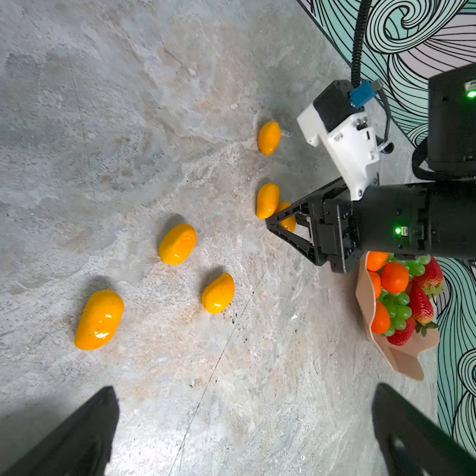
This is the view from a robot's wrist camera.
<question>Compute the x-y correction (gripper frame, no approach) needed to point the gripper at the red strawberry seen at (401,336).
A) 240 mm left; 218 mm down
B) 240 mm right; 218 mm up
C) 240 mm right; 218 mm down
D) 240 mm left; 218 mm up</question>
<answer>C</answer>
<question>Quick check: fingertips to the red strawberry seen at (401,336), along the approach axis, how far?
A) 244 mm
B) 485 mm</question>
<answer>A</answer>
